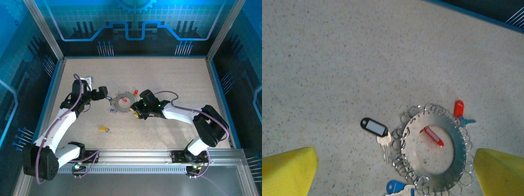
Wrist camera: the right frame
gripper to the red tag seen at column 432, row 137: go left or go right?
right
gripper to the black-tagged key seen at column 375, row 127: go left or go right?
left
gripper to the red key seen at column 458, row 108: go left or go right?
right
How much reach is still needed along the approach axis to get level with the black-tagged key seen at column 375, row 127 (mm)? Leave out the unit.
147
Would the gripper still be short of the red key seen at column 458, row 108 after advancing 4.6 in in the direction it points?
Yes.
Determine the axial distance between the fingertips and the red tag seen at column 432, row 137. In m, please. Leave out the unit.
0.159
